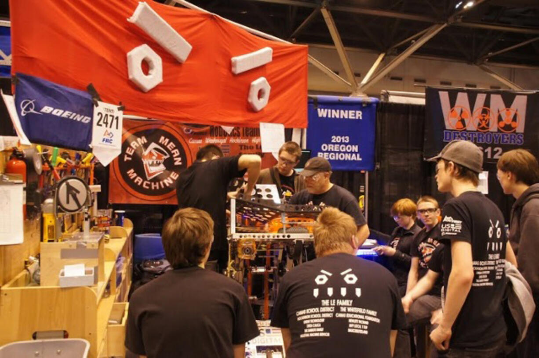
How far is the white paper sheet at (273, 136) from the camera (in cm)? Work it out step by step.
Edge pixels: (272, 123), (272, 154)
True size ≈ 27.0 cm
Size in the image = 154 - 123 = 31 px
Focal length ≈ 470 px
Distance from the camera = focal length · true size / size in the image = 470 · 27.0 / 31 = 409.4 cm
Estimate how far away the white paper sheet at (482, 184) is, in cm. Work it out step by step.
Edge pixels: (483, 171), (483, 194)
True size ≈ 23.0 cm
Size in the image = 194 - 171 = 23 px
Distance from the camera = focal length · true size / size in the image = 470 · 23.0 / 23 = 470.0 cm
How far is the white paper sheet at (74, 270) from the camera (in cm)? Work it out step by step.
Edge pixels: (63, 271), (85, 269)
True size ≈ 10.8 cm
Size in the image = √((85 - 63)² + (271 - 269)²) = 22 px
Distance from the camera = focal length · true size / size in the image = 470 · 10.8 / 22 = 230.7 cm
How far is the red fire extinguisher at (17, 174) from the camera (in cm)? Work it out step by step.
Edge pixels: (15, 147), (24, 216)
True size ≈ 34.2 cm
Size in the image = √((24 - 15)² + (216 - 147)²) = 70 px
Distance from the camera = focal length · true size / size in the image = 470 · 34.2 / 70 = 229.6 cm
